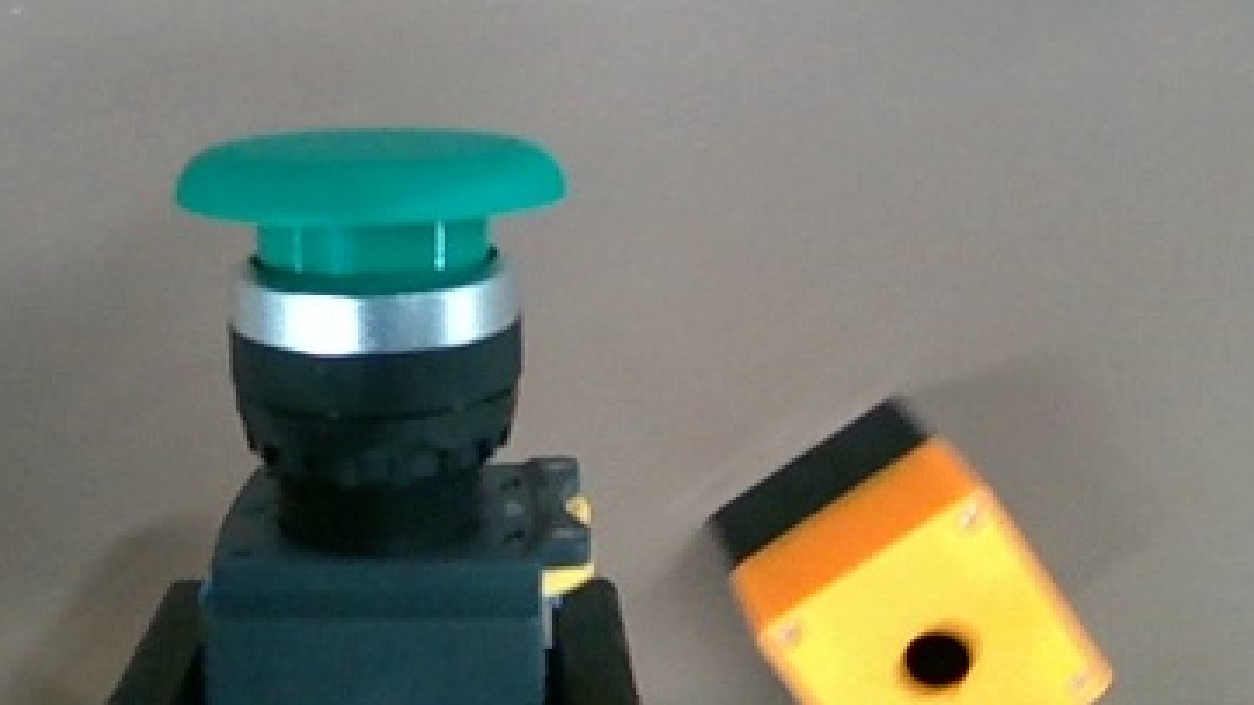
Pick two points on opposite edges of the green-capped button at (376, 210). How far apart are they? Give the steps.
Actual size ≈ 3.4 cm
Edges: (189, 210), (526, 210)
Size in pixels = 526 − 189 = 337 px
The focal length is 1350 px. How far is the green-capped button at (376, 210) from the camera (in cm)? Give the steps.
Distance = focal length × actual size / size in pixels = 1350 × 3.4 / 337 = 13.6 cm
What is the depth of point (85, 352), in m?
0.396
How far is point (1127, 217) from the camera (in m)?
0.407
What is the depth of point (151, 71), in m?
0.377
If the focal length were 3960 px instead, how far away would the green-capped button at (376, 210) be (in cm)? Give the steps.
Distance = focal length × actual size / size in pixels = 3960 × 3.4 / 337 = 40.0 cm
